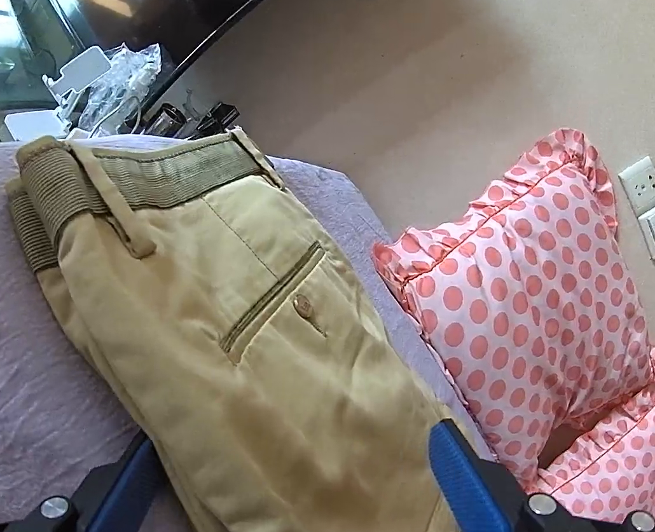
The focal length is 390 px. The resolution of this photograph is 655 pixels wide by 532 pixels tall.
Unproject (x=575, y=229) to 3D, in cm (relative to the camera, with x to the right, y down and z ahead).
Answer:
(38.5, -7.1, 52.0)

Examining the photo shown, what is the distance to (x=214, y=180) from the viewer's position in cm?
20.0

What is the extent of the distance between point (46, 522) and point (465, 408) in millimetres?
529

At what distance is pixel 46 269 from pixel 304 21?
0.727m

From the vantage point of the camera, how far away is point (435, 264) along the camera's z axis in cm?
50.7

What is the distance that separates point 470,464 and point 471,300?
1.373 ft

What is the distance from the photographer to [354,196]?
556mm

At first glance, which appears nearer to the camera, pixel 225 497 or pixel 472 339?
pixel 225 497

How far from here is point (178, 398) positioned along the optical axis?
0.302 feet

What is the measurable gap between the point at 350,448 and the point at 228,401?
0.072m

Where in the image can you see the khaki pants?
(240, 356)

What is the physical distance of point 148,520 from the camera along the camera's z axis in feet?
0.292

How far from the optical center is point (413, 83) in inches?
24.74

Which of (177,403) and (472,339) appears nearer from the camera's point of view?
(177,403)

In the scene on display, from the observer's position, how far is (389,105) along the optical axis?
64.9 cm

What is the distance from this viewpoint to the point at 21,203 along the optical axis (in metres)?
0.100

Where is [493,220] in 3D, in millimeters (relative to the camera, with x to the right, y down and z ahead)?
(244, -73, 540)
